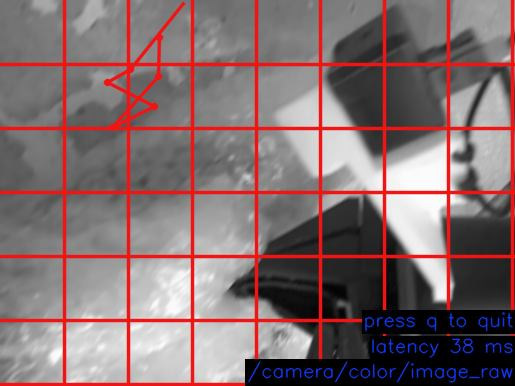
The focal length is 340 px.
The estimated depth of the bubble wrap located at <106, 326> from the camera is 141 millimetres.
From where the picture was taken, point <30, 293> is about 129 millimetres away.
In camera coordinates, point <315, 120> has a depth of 95 millimetres.
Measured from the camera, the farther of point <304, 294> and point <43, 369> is point <304, 294>.
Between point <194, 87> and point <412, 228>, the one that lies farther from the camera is point <194, 87>.
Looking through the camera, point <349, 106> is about 88 millimetres away.
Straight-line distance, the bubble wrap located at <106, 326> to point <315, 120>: 103 millimetres.
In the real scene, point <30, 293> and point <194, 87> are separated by 90 millimetres, point to point.
